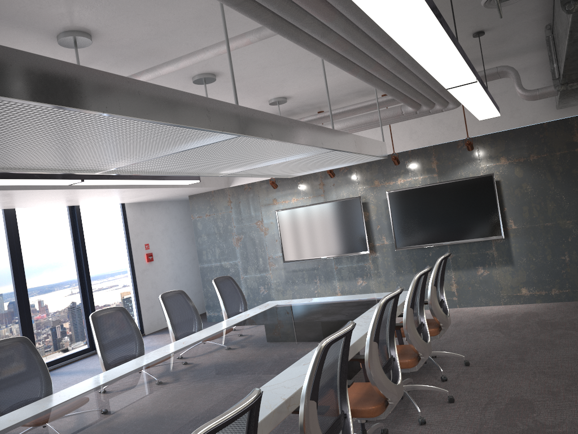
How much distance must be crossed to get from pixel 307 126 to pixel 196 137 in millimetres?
1225

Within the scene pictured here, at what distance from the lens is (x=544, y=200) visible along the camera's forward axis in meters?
7.09

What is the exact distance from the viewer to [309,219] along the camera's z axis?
8641mm

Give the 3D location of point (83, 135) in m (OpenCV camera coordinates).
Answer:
(-1.07, -0.42, 2.60)

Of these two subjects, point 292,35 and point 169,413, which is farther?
point 292,35

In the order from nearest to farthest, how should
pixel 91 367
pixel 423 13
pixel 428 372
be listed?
pixel 423 13
pixel 428 372
pixel 91 367

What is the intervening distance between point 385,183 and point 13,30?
19.1ft

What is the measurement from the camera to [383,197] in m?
8.15

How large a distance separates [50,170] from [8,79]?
178cm

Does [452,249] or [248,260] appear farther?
[248,260]

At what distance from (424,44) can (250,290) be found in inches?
295

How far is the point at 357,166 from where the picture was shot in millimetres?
8320

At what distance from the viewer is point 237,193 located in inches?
371

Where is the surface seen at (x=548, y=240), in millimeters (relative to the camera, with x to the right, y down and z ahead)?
(3684, 332, 7094)

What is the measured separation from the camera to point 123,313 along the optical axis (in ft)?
15.9

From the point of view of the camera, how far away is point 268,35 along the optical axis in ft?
12.4

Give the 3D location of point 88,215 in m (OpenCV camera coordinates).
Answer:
(-3.54, -0.03, 8.85)

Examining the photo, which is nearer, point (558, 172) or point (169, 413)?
point (169, 413)

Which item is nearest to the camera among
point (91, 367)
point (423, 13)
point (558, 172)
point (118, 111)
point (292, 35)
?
point (423, 13)

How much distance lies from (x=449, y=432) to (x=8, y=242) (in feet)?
22.1

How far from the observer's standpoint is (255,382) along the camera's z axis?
3124mm

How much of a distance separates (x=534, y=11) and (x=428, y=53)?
302 centimetres

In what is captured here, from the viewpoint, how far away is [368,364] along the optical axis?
123 inches
